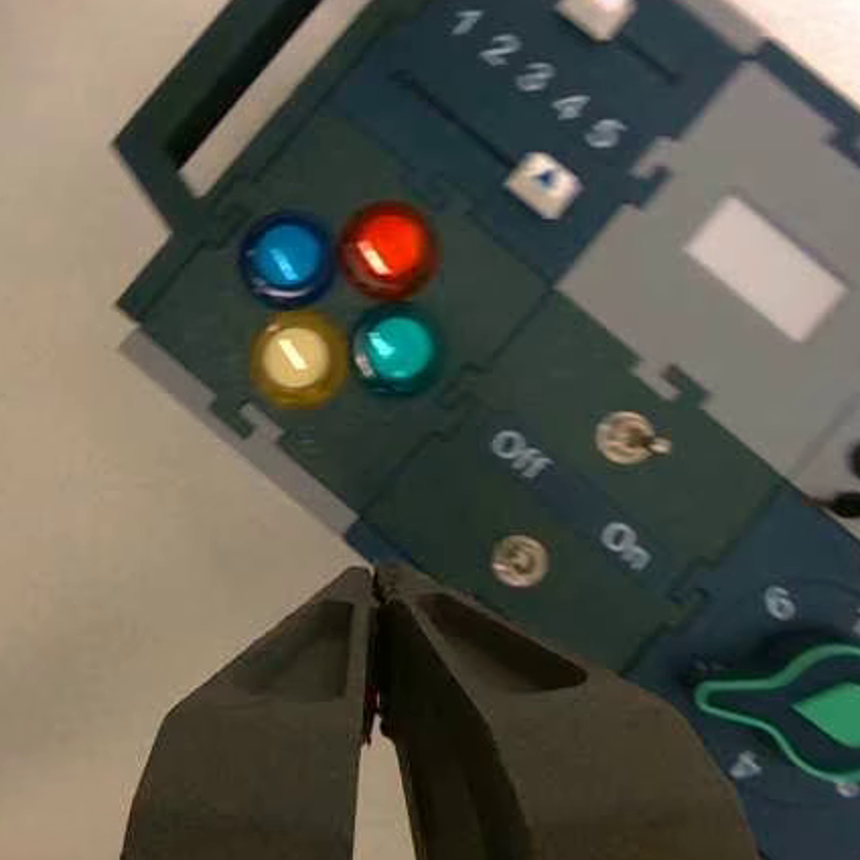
For a two-finger grasp, how wide is the blue button, in centimeters? 2.9
Distance between the blue button at (284, 256) and the teal teardrop knob at (820, 706) please
[centimeters] 21.7
